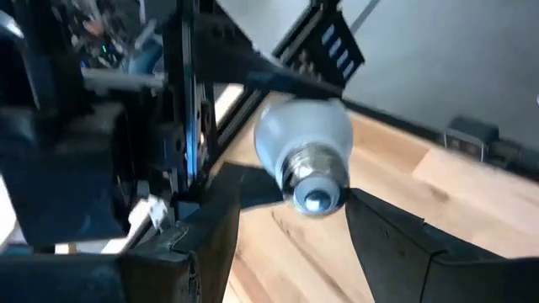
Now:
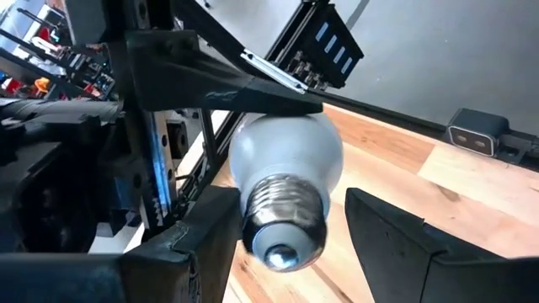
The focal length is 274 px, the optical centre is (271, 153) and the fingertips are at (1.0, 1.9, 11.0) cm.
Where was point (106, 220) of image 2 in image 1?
[146, 179]
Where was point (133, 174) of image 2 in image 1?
[176, 139]
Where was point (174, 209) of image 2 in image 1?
[198, 179]
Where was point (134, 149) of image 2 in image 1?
[175, 118]
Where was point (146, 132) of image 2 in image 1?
[185, 105]
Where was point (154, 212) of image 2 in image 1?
[183, 178]
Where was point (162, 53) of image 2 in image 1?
[216, 36]
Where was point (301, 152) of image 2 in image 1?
[324, 128]
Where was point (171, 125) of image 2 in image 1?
[201, 104]
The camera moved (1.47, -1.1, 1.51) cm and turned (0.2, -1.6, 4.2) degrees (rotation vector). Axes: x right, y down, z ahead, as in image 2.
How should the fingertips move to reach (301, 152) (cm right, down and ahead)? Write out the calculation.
In image 1: (324, 128)
Lens distortion: small
Corrected for the turn = (324, 128) rotated by (-0.2, 1.6, -4.2) degrees = (330, 125)
Parallax in x = 330 - 301 = 29 px
Pixels from centre = 330 - 271 = 59 px
Depth = (focal length * move right - pixels from centre * move ahead) / parallax = (274 * 1.47 - 59 * 1.51) / 29 = (402.78 - 89.09) / 29 = 313.69 / 29 = 10.8 cm
Right of the camera = (x - centre x) * depth / focal length = (301 - 271) * 10.8 / 274 = 1.2 cm
Down from the camera = (y - centre y) * depth / focal length = (152 - 153) * 10.8 / 274 = 0.0 cm
Offset = (right, down, depth) - fingertips = (1.2, 0.0, 10.8) - (1.0, 1.9, 11.0) = (0.2, -1.9, -0.2) cm
Would the fingertips close on that exact spot? no
